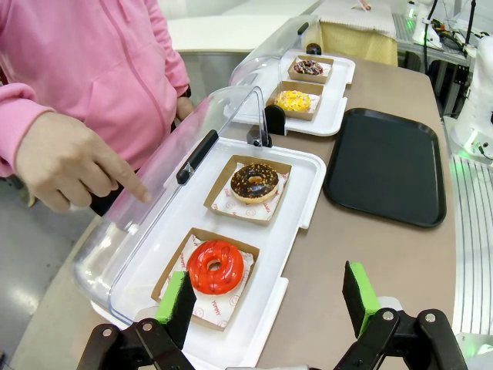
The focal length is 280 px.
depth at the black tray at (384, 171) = 559 millimetres
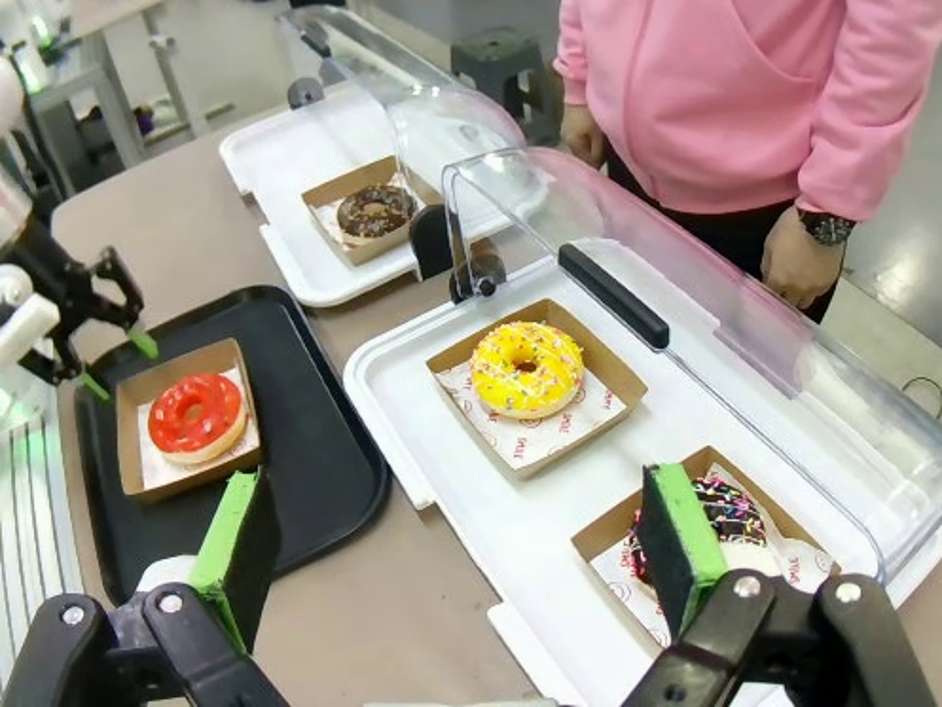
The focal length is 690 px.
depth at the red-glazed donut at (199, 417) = 565 millimetres
